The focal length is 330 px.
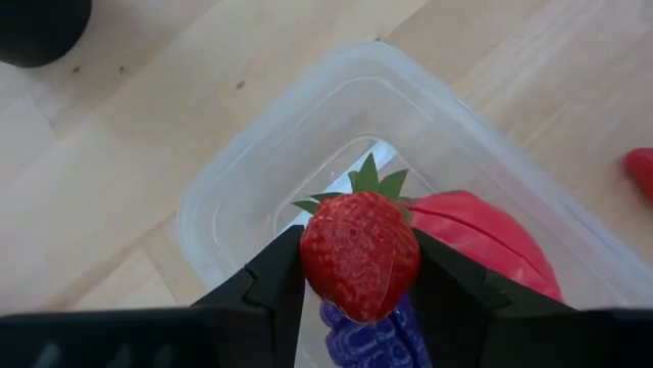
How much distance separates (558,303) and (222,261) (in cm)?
16.1

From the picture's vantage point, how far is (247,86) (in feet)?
0.649

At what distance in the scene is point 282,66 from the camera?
0.644ft

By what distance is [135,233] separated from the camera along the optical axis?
19.4 centimetres

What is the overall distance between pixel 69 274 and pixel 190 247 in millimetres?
78

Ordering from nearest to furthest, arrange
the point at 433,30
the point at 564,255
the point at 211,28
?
the point at 564,255 → the point at 433,30 → the point at 211,28

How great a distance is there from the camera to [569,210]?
0.533ft

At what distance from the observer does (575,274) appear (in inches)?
6.21

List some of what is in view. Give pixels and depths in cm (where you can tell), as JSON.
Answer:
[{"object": "red strawberry", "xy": [359, 250], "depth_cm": 7.8}, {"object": "clear tupperware", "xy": [255, 163]}]

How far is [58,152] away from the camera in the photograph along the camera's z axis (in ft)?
0.686

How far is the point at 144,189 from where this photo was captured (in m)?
0.197

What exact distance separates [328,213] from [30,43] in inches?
9.43

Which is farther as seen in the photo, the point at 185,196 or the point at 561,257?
the point at 185,196

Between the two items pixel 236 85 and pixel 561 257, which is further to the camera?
pixel 236 85

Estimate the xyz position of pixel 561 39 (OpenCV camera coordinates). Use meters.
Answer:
(0.125, -0.079, 0.175)

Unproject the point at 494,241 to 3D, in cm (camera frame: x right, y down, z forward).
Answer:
(6.1, 2.0, 12.1)

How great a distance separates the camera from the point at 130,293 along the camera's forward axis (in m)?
0.189
